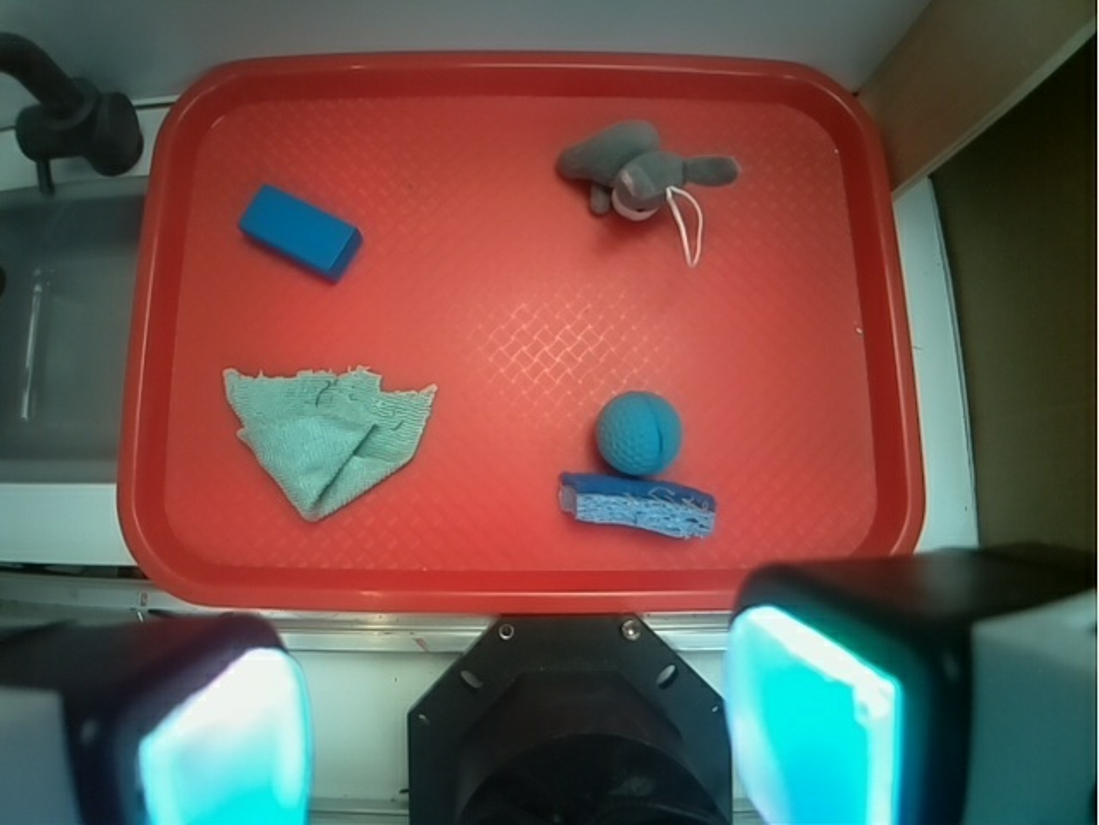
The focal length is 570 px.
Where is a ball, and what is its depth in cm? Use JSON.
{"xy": [641, 433], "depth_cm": 25.9}
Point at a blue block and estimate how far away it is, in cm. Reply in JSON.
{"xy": [301, 231], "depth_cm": 29.0}
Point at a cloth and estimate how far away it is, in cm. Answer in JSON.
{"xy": [327, 437], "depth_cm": 27.3}
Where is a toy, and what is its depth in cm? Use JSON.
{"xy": [641, 171], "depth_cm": 26.4}
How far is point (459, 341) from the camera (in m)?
0.296
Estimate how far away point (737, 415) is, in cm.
29.4
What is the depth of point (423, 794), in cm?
25.0
